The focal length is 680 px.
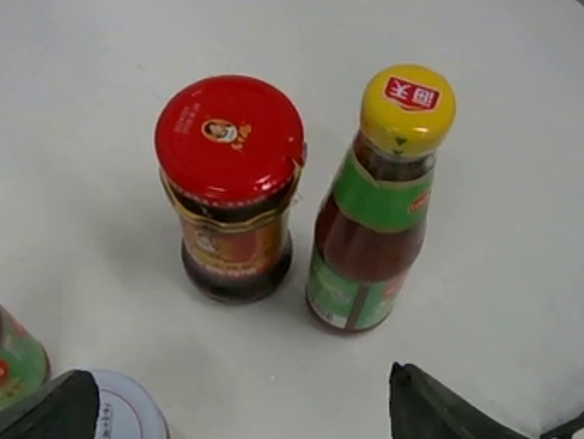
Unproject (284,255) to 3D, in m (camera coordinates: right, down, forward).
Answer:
(-0.005, 0.020, 0.378)

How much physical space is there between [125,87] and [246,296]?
18.3cm

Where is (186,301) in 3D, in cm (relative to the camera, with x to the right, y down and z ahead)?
(-6.3, 4.9, 40.1)

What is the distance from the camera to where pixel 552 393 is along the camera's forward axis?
0.383m

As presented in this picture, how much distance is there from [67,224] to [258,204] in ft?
0.591

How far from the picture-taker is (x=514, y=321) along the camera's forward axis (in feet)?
1.323

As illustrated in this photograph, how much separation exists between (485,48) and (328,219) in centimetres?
26.4

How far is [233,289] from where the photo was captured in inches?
14.95

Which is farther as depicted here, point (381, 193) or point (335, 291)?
point (335, 291)

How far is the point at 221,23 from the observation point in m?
0.506

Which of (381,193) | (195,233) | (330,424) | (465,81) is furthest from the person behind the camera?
(465,81)

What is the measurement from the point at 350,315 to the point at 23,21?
13.01 inches

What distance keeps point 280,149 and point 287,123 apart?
1.4 cm

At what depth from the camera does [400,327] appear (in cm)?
39.9

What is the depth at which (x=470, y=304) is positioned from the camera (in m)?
0.408

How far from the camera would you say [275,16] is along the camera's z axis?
511 millimetres

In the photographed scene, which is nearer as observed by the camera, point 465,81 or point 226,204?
point 226,204

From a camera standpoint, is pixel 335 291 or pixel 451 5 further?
pixel 451 5

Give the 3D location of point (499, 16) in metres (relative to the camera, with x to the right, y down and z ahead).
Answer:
(0.152, -0.148, 0.519)

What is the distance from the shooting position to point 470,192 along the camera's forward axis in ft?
1.463

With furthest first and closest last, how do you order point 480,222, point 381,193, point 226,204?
1. point 480,222
2. point 226,204
3. point 381,193

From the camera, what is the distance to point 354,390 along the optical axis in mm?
379

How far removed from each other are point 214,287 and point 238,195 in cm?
10.9
